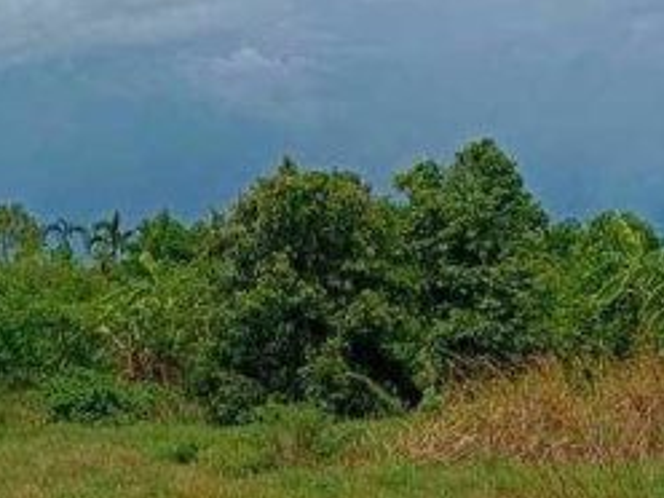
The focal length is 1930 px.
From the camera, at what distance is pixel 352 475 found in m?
15.5

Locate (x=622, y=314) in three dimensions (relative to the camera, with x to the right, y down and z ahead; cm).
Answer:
(347, 80, 2374)

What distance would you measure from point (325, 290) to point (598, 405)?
20.2 feet

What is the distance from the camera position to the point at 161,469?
16895mm

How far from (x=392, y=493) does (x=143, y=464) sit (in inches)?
145

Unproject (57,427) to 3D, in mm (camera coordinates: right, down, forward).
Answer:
(-3332, 2164, 23261)

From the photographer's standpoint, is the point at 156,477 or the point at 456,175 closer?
the point at 156,477

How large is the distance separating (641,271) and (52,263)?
12.0 metres

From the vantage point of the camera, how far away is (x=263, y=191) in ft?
74.0

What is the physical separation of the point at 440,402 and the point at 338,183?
4059 millimetres

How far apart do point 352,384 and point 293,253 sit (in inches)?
65.4

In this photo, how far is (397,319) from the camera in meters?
22.5

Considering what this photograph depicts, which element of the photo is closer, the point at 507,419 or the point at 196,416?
the point at 507,419

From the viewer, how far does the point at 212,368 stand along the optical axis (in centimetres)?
2313

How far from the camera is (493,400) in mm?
17450

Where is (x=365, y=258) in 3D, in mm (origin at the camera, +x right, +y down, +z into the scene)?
(374, 111, 22367)

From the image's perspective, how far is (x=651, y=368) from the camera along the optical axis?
1741 cm

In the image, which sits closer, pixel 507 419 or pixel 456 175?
pixel 507 419

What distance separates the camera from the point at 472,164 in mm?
25764

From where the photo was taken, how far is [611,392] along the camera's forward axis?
16820 millimetres

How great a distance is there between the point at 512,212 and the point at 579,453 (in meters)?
9.13
